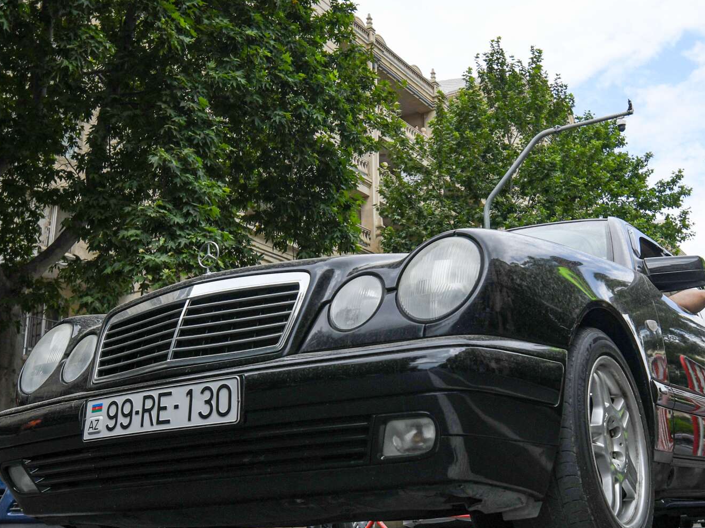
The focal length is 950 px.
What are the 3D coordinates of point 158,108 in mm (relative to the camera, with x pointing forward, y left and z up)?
(11841, 2364, 1906)

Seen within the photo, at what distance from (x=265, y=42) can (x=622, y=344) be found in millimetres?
10450

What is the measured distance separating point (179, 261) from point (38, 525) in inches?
225

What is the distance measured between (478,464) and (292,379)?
52 cm

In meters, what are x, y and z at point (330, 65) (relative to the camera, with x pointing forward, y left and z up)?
(15.14, 0.34, 3.15)

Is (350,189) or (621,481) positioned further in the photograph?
(350,189)

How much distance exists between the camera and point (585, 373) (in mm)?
2718

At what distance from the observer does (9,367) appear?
37.2ft

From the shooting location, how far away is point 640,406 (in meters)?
3.15

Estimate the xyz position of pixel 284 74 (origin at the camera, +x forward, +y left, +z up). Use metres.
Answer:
(13.10, 0.92, 2.60)

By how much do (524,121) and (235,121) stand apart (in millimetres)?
14299

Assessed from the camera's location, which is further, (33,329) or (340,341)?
(33,329)

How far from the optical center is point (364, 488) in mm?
2402

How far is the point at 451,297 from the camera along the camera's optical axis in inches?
98.6

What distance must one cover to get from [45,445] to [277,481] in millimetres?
880

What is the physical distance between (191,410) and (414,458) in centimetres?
63

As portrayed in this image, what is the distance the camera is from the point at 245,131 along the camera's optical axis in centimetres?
1350

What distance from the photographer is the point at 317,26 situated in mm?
14313

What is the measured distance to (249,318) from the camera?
9.02ft

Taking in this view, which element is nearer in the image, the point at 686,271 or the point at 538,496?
the point at 538,496

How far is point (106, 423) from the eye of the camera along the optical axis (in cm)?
275

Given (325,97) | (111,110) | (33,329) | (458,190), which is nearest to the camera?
(111,110)

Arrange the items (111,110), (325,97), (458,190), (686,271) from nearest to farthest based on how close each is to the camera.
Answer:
(686,271) < (111,110) < (325,97) < (458,190)
